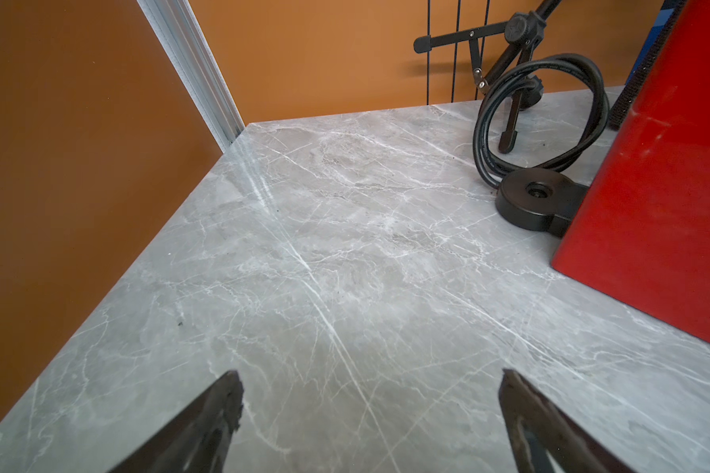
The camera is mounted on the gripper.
**Question:** From the fingertips, how would one move along the gripper's axes to arrive at the red machine at (x=680, y=206)? Roughly is fine.
**Answer:** Right: 0.15 m; up: 0.04 m; forward: 0.06 m

